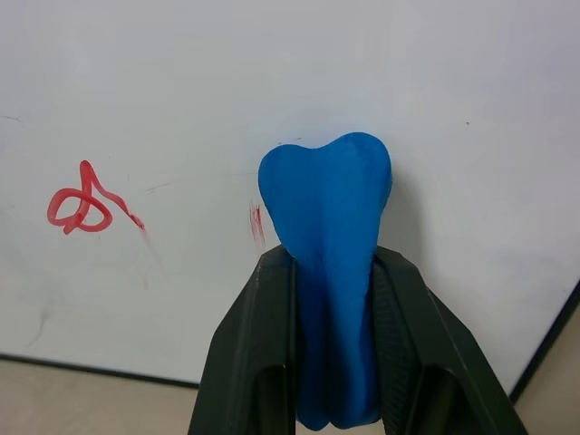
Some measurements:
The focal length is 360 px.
- What's the depth of the drawings at (84,202) in this frame?
(A) 12 cm
(B) 44 cm
(C) 23 cm
- (A) 12 cm
- What's the distance to the eraser at (328,208) from the camera position?
(A) 9 cm
(B) 16 cm
- (A) 9 cm
- Is it more than 7.7 cm from the camera to pixel (18,295)?
(A) No
(B) Yes
- (B) Yes
- Compute the depth of pixel (144,180) in camera coordinates.
(A) 6 cm
(B) 12 cm
(C) 22 cm
- (B) 12 cm
